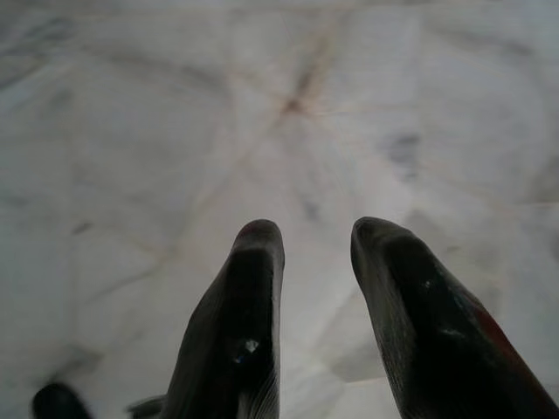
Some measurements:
Find the real distance, not the image one, between the spot at pixel [161, 133] and the spot at pixel [84, 106]. I need it in cm. Leave out the unit. Answer: 19.9
How far off is the spot at pixel [478, 60] from whoever took this picture in cm? Leave out the unit. Answer: 87.0
Please verify whether the lens is less than 100 cm from the spot at pixel [117, 229]. Answer: Yes.
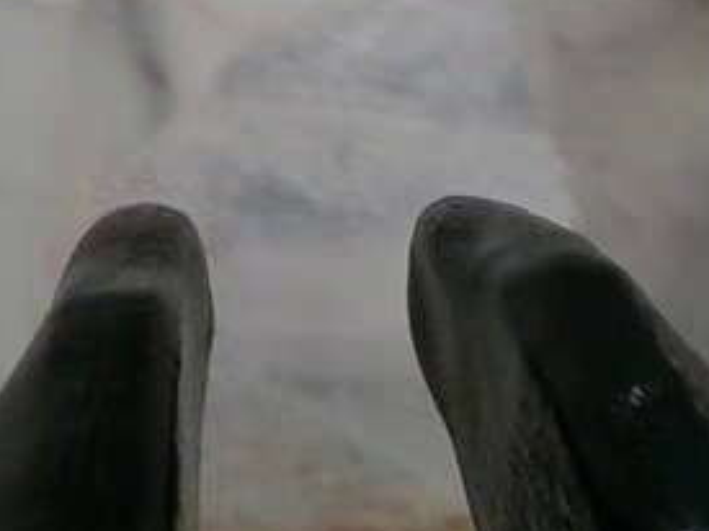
Find the real distance, not the image one, between the spot at pixel [648, 163] and the spot at pixel [653, 1]. I need it in cm. Leave out the unit. Answer: 11.1
How far off is the spot at pixel [318, 271] from whoever took this picture in cm? Leave out the unit. Answer: 67.3
Please verify whether the lens is less than 10 cm from the spot at pixel [558, 261]. Answer: Yes.
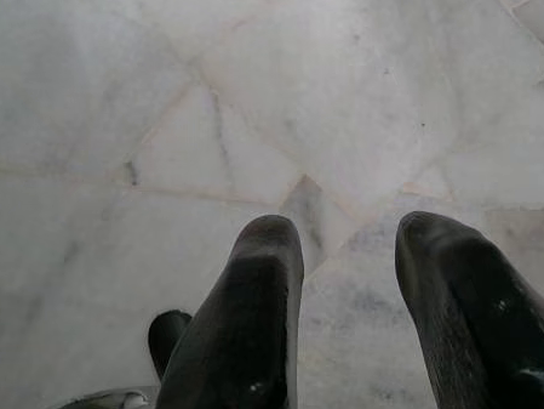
Find the real distance, not the image one, between the spot at pixel [233, 205] and the spot at pixel [371, 199]. I need it in cm. Leave out the unit. Answer: 18.9
How far off is the spot at pixel [73, 119] from whoever took this picture in cm? Leave out the unit. Answer: 66.9
Please verify whether the lens is less than 100 cm from the spot at pixel [401, 119]. Answer: Yes.
